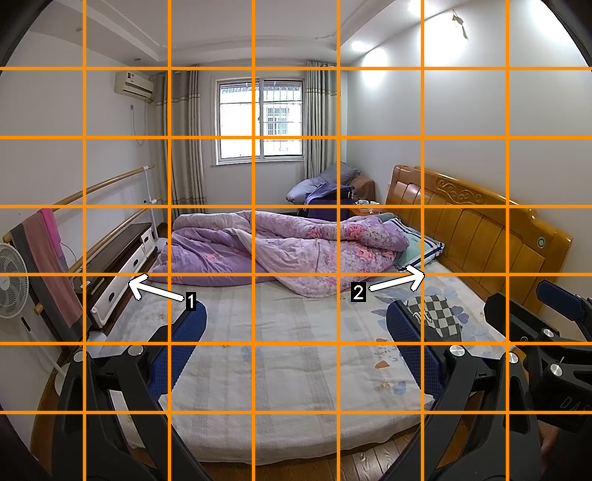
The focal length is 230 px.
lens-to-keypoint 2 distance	1.29 metres
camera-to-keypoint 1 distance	1.77 metres
